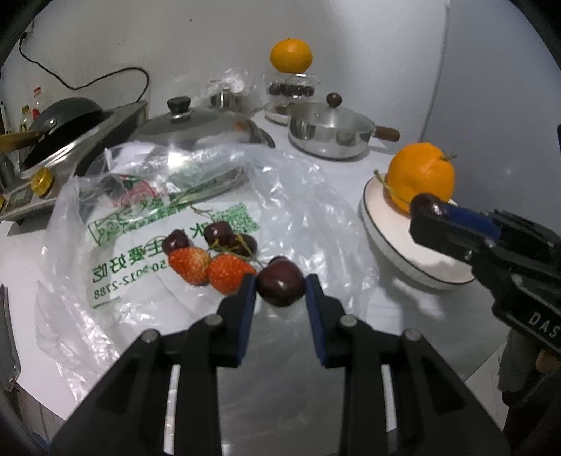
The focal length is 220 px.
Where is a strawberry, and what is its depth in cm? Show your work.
Pixel: (227, 269)
Endpoints: (212, 286), (242, 259)
Size in pixels = √((242 - 212)² + (286 - 259)²) = 40 px
Actual size ≈ 3.1 cm
Distance = focal length · actual size / size in pixels = 220 · 3.1 / 40 = 17.1 cm
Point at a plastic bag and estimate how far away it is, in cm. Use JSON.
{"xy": [109, 220], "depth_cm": 19.7}
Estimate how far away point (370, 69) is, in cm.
49.1
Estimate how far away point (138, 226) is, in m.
0.22
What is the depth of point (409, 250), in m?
0.21
